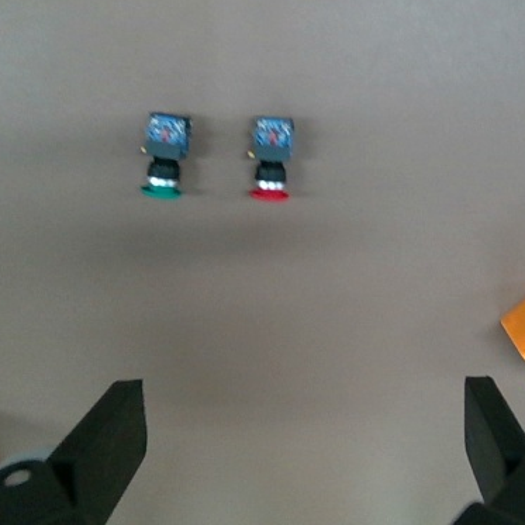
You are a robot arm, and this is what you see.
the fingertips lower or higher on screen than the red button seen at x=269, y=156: lower
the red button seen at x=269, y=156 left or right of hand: left
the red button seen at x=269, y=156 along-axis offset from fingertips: 0.345 metres
